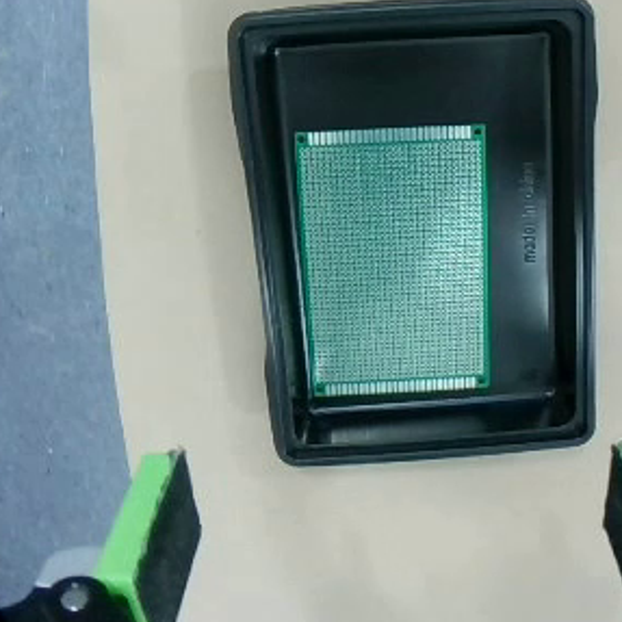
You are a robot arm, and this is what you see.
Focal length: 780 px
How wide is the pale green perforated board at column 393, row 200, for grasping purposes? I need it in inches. 3.1 inches
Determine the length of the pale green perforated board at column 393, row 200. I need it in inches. 4.6 inches
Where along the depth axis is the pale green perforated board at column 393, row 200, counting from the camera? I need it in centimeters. 32.5 centimeters
